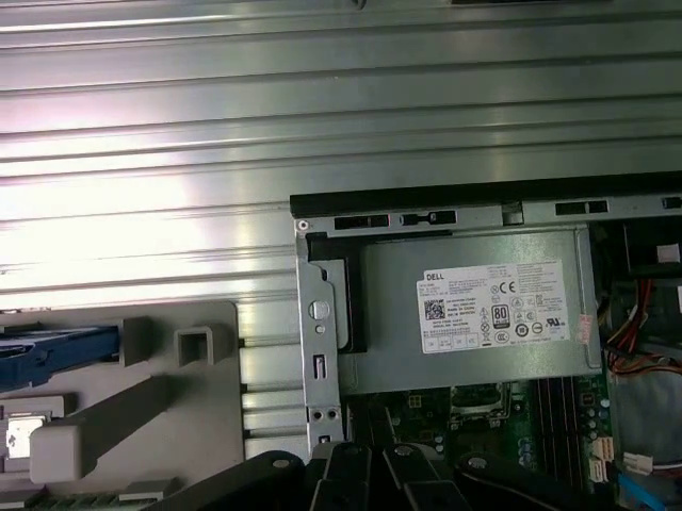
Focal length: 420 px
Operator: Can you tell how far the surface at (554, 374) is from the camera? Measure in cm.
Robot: 21.6 cm
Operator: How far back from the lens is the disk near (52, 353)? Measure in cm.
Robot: 24.9 cm
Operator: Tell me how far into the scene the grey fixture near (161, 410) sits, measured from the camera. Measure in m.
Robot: 0.351 m
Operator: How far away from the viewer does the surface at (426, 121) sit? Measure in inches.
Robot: 15.1 in
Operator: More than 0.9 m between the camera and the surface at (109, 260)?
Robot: no
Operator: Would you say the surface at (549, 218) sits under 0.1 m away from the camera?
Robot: no
